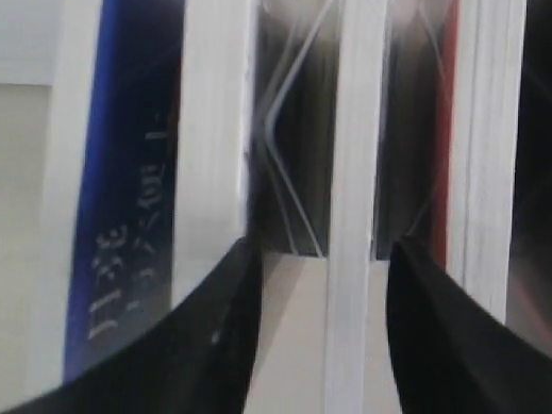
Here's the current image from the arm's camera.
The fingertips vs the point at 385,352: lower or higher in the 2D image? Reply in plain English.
In the 2D image, the fingertips appear higher than the point at 385,352.
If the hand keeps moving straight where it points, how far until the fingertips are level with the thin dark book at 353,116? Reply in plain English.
The gripper's remaining advance to be level with the thin dark book at 353,116 is 0.029 m.
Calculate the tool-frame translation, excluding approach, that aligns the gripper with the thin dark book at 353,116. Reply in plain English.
To line the gripper up with the thin dark book at 353,116 in its own frame, it should move 0.007 m to the right and 0.029 m up.
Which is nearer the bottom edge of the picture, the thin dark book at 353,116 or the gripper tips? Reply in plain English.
The gripper tips are closer to the bottom edge than the thin dark book at 353,116.
